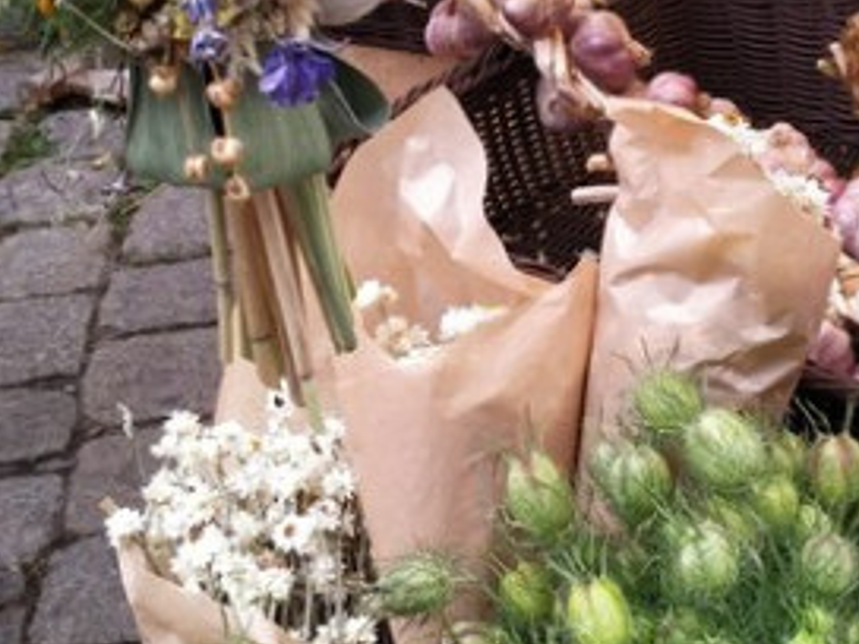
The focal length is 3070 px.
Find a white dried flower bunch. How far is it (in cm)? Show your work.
Pixel: (260, 525)
Endpoints: (159, 440), (377, 636)
Span in the image = √((377 − 159)² + (636 − 440)²) = 293 px
Physical span ≈ 17.1 cm
Depth = focal length × physical span ÷ span in the image = 3070 × 17.1 ÷ 293 = 179.2 cm
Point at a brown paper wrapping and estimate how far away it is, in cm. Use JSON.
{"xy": [459, 380], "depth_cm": 173.9}
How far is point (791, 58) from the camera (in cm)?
224.1
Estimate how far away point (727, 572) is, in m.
1.651
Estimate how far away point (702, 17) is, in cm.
226.7
